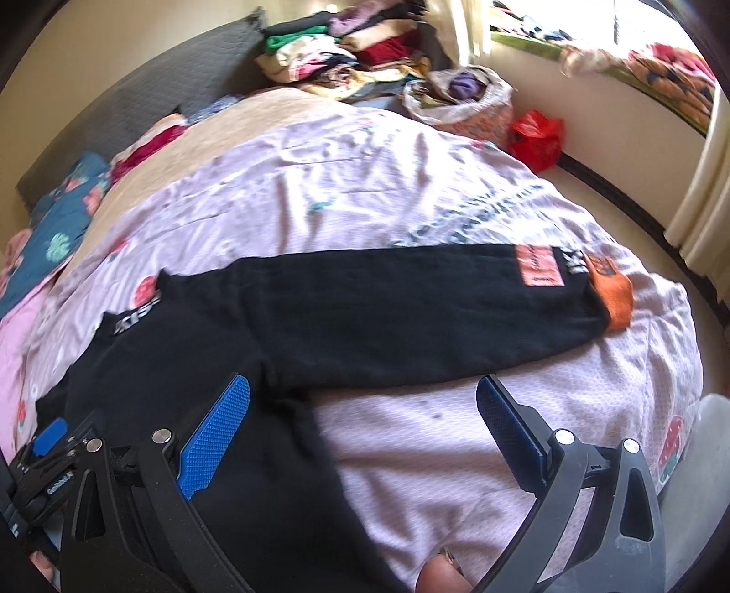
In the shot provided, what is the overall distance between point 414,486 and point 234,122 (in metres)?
1.196

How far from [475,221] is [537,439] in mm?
255

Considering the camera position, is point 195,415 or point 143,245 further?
point 143,245

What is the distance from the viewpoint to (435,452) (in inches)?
5.85

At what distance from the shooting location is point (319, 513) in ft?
0.421

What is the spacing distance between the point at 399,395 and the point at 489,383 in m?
0.092

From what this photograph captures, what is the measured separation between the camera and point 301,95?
0.865m

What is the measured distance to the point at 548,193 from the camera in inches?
10.86

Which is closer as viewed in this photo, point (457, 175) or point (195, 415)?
point (195, 415)

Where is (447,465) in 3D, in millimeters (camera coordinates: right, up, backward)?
(53, -104, -147)

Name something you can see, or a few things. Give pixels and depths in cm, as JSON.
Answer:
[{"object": "orange-cuffed sleeve", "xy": [410, 310], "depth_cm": 21.8}]

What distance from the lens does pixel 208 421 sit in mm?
74

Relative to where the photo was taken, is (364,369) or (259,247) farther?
(259,247)

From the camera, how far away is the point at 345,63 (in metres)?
1.058

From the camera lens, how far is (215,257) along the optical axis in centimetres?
32.3

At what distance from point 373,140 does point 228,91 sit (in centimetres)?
158.6

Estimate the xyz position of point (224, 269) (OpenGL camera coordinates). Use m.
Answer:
(-0.156, 0.033, -0.288)

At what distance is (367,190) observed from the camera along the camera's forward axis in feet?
1.118
